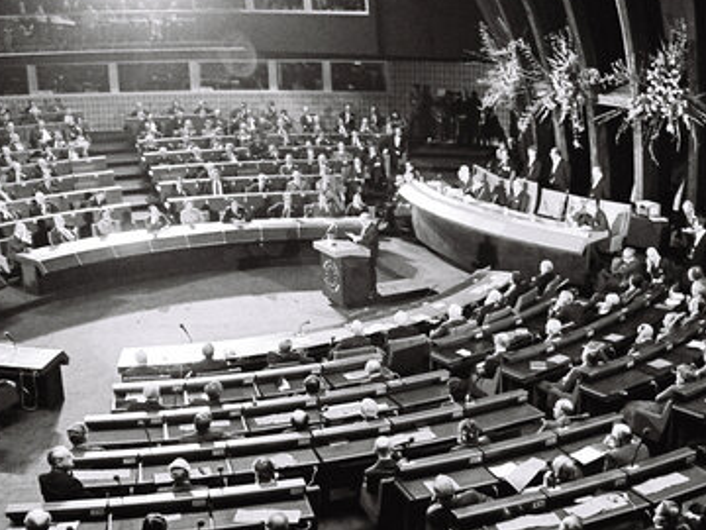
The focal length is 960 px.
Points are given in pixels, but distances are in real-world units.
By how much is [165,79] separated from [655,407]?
30.0 m

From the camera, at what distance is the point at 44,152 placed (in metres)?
31.2

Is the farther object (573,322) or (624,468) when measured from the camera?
(573,322)

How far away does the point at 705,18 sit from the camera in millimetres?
22649

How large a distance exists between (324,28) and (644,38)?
17384mm

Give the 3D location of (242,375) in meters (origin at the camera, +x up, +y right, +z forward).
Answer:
(-1.92, -1.89, 16.52)

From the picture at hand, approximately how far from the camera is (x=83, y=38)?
37.1 meters

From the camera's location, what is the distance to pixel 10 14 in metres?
37.4

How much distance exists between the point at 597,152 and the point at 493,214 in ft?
12.0

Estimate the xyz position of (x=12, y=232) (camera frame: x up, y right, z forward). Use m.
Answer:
(0.80, -8.83, 25.81)

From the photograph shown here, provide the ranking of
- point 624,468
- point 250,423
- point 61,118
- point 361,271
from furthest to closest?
point 61,118 → point 361,271 → point 250,423 → point 624,468

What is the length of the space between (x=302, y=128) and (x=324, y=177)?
6924 mm

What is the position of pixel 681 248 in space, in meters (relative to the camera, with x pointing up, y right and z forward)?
(0.42, 8.22, 23.47)

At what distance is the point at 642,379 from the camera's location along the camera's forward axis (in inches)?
587

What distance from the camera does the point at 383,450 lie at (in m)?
12.5

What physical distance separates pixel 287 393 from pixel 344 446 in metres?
2.77

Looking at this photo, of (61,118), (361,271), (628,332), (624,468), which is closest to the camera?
(624,468)

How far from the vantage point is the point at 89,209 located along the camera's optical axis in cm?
2804

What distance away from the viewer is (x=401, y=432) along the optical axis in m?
13.4

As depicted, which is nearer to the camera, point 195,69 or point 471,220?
point 471,220

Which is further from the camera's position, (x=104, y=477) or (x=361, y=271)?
(x=361, y=271)

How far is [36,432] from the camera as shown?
1689 cm

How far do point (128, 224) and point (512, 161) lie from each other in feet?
41.8
